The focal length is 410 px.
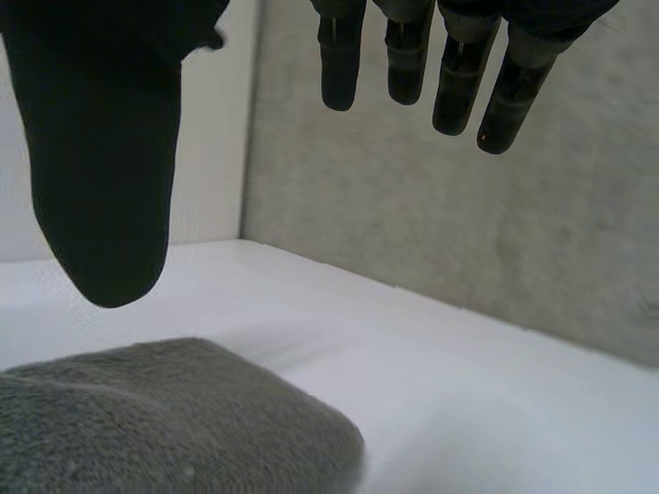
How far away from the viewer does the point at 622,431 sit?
0.374m

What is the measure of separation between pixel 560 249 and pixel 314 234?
0.450m

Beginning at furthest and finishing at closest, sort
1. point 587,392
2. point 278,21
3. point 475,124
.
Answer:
1. point 278,21
2. point 475,124
3. point 587,392

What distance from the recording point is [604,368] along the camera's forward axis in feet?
1.641

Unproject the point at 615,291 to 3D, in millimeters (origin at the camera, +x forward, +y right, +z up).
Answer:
(528, 380, -63)

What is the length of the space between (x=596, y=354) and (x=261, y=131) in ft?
2.464

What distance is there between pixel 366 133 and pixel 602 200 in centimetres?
39.0

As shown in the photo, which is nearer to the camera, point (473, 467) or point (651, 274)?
point (473, 467)

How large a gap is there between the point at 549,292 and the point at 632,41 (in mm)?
335

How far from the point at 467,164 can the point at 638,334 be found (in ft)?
1.063

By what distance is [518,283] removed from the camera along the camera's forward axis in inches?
23.72

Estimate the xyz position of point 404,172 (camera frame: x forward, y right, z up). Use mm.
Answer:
(704, 136, 123)

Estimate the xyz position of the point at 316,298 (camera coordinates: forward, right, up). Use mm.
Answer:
(613, -14, -83)

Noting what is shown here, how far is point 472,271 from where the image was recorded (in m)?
0.646

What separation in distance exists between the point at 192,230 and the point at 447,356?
23.51 inches

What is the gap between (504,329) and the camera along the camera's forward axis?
1.922 ft

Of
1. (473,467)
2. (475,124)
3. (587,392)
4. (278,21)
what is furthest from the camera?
(278,21)

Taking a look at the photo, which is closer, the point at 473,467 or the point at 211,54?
the point at 473,467

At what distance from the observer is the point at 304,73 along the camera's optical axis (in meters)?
0.825

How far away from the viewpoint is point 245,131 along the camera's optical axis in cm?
91.9

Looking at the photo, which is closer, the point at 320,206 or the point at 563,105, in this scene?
the point at 563,105

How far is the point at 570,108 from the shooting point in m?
0.541

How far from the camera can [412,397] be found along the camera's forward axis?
0.381m
